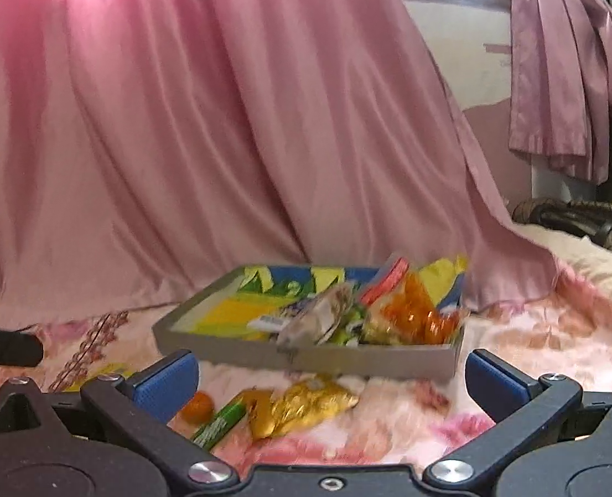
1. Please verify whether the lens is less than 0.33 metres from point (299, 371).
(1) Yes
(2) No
2
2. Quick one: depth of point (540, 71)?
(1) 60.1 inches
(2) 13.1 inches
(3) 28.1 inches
3
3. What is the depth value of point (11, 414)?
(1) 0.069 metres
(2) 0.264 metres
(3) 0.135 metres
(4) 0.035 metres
1
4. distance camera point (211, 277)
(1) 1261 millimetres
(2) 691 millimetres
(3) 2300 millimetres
2
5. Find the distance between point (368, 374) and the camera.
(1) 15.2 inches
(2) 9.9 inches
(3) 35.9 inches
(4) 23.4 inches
1
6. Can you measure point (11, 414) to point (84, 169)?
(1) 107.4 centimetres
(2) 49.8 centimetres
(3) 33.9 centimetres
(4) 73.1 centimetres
4
